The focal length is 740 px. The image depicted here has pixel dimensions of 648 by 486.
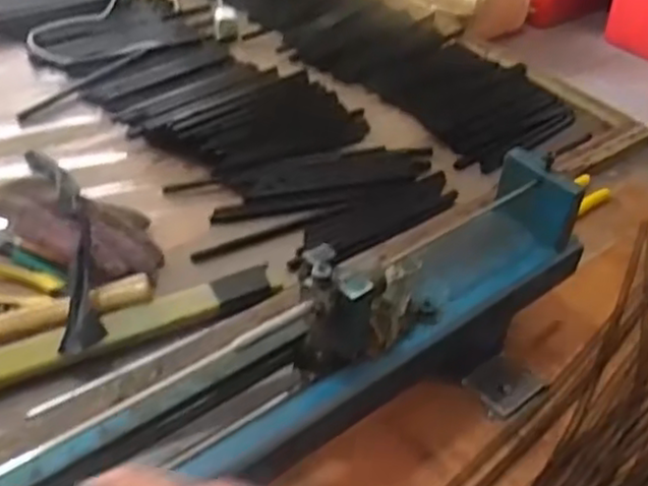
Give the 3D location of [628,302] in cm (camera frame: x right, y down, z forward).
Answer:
(28.5, 5.6, 67.0)

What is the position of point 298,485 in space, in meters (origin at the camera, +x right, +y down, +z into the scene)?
(-0.017, 0.162, 0.492)

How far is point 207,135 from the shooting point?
0.778 metres

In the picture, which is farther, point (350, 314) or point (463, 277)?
point (463, 277)

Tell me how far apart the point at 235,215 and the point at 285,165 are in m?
0.091

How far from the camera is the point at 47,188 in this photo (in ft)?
2.312

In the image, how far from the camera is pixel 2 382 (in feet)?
1.791

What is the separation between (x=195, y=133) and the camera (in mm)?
776

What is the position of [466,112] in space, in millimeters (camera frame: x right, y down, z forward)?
(180, -165, 920)

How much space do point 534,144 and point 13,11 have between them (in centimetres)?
69.9

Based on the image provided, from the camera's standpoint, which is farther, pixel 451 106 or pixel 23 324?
pixel 451 106

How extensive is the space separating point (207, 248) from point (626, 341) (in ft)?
1.281

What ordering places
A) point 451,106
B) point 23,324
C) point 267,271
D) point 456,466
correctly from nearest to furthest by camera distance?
point 456,466 < point 23,324 < point 267,271 < point 451,106

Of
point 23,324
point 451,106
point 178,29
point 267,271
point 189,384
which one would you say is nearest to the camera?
point 189,384

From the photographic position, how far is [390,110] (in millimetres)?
907

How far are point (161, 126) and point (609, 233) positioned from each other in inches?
18.97

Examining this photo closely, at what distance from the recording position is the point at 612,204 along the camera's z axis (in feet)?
2.539

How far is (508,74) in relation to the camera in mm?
988

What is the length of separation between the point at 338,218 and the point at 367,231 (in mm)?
34

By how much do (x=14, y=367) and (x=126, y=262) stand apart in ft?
0.426

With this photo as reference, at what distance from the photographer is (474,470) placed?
52.4 centimetres

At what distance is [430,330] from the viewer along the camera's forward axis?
0.512 meters

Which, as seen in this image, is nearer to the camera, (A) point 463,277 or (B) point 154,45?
(A) point 463,277
